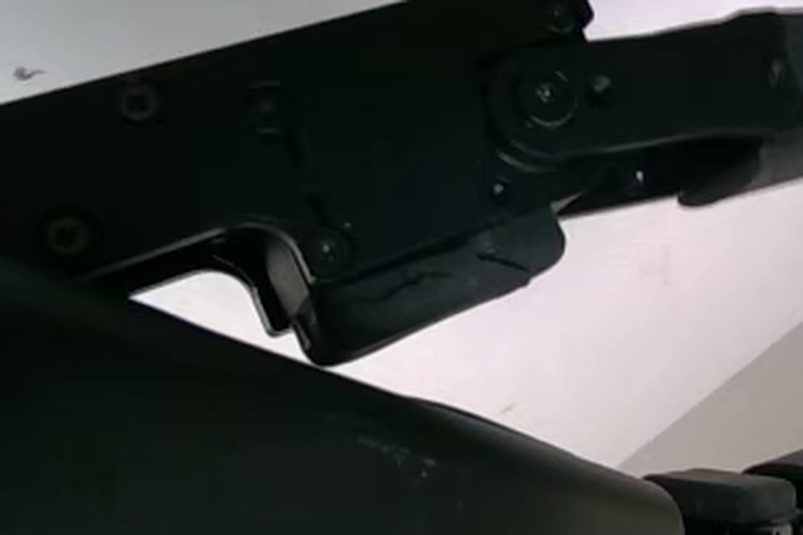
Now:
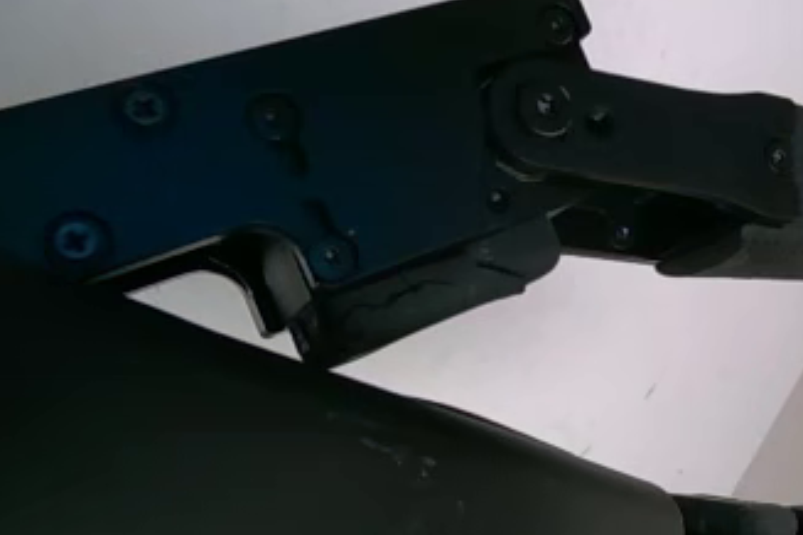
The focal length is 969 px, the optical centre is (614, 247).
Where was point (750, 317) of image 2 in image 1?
[627, 374]
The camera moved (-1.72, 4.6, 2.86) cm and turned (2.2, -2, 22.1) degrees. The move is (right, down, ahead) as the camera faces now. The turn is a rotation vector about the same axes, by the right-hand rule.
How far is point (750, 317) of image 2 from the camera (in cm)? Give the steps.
In image 1: (627, 374)
Lens distortion: small
Without the rotation = (627, 374) rotated by (-2.2, 2, -22.1) degrees = (715, 391)
Shift in y = 391 - 317 = 74 px
Pixels from centre = 391 - 247 = 144 px
Depth = (focal length * move down - pixels from centre * move ahead) / shift = (969 * 4.6 - 144 * 2.86) / 74 = (4457.4 - 411.84) / 74 = 4045.56 / 74 = 54.7 cm
